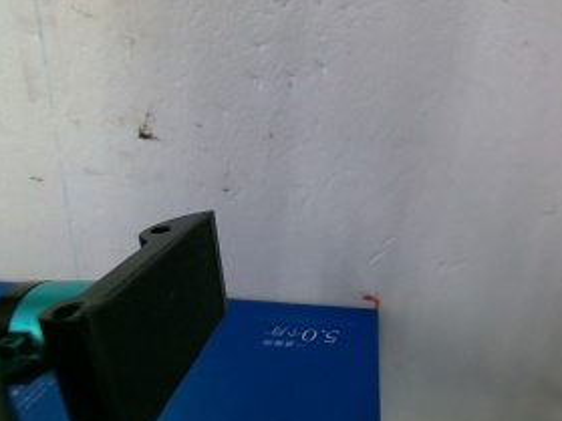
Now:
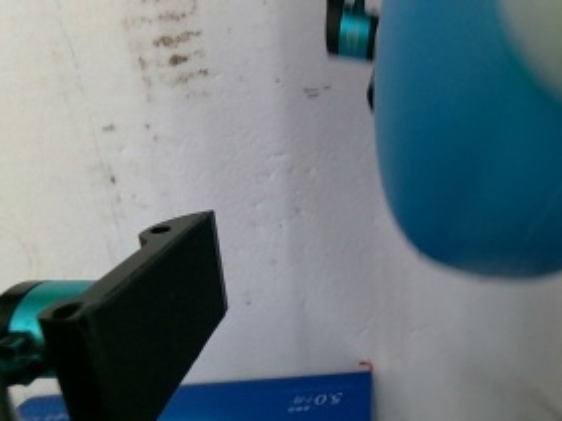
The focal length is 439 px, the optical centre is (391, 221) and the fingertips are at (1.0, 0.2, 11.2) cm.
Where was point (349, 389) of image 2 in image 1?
[348, 328]
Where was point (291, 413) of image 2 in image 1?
[268, 347]
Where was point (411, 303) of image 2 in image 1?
[448, 227]
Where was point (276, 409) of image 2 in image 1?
[250, 339]
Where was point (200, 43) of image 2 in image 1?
out of view
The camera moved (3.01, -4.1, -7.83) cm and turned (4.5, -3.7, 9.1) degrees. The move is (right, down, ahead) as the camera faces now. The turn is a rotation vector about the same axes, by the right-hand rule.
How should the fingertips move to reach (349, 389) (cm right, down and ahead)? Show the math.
Match in image 1: (348, 328)
Lens distortion: small
With the camera's turn undone = (348, 328) rotated by (-4.5, 3.7, -9.1) degrees = (396, 368)
Disparity in x = 396 - 349 = 47 px
Pixels from centre = 396 - 391 = 5 px
Depth = (focal length * move right - pixels from centre * move ahead) / disparity = (439 * 3.01 - 5 * (-7.83)) / 47 = (1321.39 - (-39.15)) / 47 = 1360.54 / 47 = 28.9 cm
Right of the camera = (x - centre x) * depth / focal length = (349 - 391) * 28.9 / 439 = -2.8 cm
Down from the camera = (y - centre y) * depth / focal length = (389 - 221) * 28.9 / 439 = 11.1 cm
Offset = (right, down, depth) - fingertips = (-2.8, 11.1, 28.9) - (1.0, 0.2, 11.2) = (-3.8, 10.9, 17.7) cm
Would the fingertips close on that exact spot? no
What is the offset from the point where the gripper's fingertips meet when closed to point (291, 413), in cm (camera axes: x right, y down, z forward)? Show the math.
Match in image 1: (268, 347)
Lens distortion: small
With the camera's turn undone = (268, 347) rotated by (-4.5, 3.7, -9.1) degrees = (319, 399)
Disparity in x = 319 - 291 = 28 px
Pixels from centre = 319 - 391 = -72 px
Depth = (focal length * move right - pixels from centre * move ahead) / disparity = (439 * 3.01 - (-72) * (-7.83)) / 28 = (1321.39 - 563.76) / 28 = 757.63 / 28 = 27.1 cm
Right of the camera = (x - centre x) * depth / focal length = (291 - 391) * 27.1 / 439 = -6.2 cm
Down from the camera = (y - centre y) * depth / focal length = (413 - 221) * 27.1 / 439 = 11.9 cm
Offset = (right, down, depth) - fingertips = (-6.2, 11.9, 27.1) - (1.0, 0.2, 11.2) = (-7.2, 11.7, 15.9) cm
Would the fingertips close on that exact spot? no
